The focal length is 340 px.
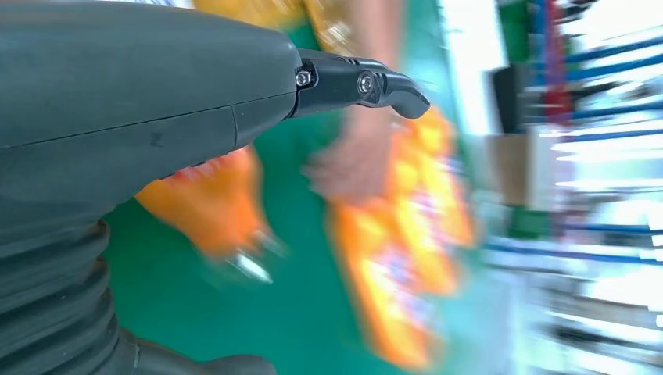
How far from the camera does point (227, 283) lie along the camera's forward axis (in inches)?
11.48

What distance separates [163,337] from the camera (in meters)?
0.244

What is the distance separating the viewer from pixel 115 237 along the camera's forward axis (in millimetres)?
219

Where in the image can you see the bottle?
(212, 203)
